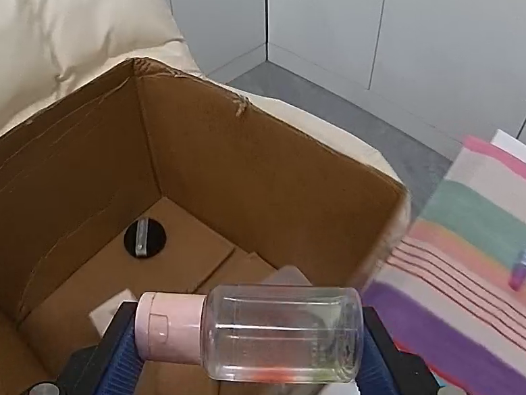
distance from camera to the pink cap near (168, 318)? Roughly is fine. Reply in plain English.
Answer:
Depth: 4 inches.
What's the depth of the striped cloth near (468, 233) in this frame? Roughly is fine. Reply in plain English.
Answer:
Maybe 17 inches.
